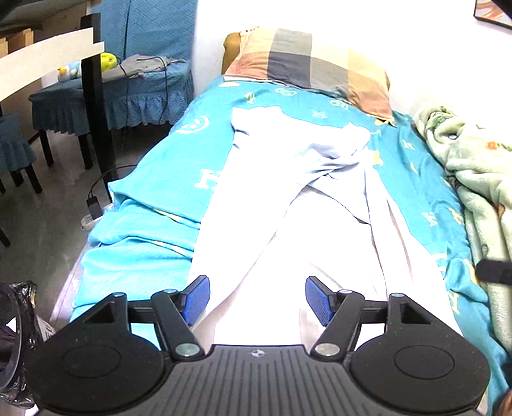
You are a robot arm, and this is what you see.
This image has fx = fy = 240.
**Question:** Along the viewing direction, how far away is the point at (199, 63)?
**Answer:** Approximately 41.1 inches

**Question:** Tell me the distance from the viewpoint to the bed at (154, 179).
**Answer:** Approximately 12.8 inches

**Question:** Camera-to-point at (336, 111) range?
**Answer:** Approximately 26.9 inches

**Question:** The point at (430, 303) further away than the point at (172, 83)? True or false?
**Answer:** False

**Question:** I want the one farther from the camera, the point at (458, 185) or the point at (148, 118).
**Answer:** The point at (148, 118)

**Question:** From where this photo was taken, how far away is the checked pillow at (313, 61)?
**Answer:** Approximately 31.6 inches

